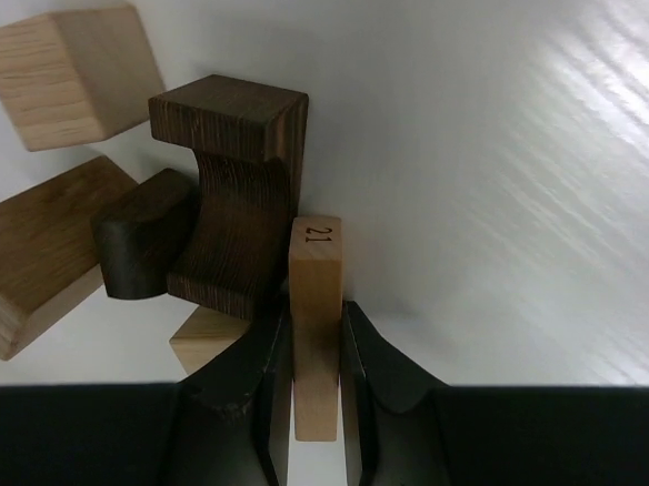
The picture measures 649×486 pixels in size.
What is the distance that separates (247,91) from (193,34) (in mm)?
26

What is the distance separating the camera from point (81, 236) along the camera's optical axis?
4.91 inches

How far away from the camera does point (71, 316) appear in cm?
20.5

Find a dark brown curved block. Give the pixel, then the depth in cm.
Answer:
(237, 183), 11.8 cm

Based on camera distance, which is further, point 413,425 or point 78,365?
point 78,365

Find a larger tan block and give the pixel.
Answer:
(25,255)

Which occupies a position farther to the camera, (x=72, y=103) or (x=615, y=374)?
(x=615, y=374)

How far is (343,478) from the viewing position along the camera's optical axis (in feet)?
0.67

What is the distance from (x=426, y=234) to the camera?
12.7 cm

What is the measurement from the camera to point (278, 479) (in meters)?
0.08

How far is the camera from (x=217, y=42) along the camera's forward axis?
0.12 meters

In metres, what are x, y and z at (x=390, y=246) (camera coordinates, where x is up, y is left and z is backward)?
(-0.001, -0.020, -0.133)

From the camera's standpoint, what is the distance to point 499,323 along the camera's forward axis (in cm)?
13.5

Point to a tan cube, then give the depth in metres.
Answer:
(69, 73), 0.103 metres

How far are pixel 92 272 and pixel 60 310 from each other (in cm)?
1.3

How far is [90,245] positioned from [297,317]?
0.06 metres

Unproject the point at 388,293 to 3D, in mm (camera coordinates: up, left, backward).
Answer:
(-16, -21, -142)

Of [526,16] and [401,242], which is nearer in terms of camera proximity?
[526,16]

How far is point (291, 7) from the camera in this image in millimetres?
107

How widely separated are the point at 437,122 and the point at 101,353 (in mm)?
193
